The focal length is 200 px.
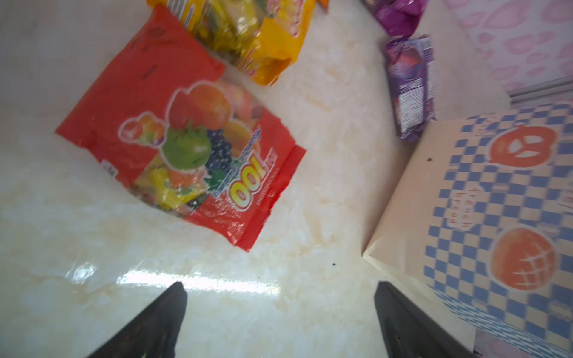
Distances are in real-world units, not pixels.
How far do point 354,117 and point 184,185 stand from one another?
0.272 m

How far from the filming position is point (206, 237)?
22.4 centimetres

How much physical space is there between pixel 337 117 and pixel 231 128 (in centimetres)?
19.0

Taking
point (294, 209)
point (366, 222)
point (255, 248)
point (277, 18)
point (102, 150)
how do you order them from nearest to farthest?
point (102, 150)
point (277, 18)
point (255, 248)
point (294, 209)
point (366, 222)

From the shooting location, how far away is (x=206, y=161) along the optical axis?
0.548ft

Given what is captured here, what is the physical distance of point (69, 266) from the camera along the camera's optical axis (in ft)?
0.569

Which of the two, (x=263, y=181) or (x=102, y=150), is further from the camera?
(x=263, y=181)

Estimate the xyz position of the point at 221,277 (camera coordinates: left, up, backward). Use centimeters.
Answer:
(6.6, -10.7, -23.2)

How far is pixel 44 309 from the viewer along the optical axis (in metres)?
0.167

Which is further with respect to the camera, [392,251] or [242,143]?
[392,251]

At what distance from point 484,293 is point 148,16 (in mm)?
420

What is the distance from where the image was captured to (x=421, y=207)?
27.5 centimetres

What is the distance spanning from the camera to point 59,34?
16.9 centimetres

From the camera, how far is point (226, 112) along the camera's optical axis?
17.4cm

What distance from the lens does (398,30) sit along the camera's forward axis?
342 mm

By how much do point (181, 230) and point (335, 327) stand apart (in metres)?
0.269

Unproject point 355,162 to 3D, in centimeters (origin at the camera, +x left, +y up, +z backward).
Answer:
(-12.4, 2.5, -32.5)

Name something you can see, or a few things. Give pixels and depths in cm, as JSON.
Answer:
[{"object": "small purple packet", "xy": [409, 89], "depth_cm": 33.9}, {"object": "red fruit packet", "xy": [173, 130], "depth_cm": 15.4}]
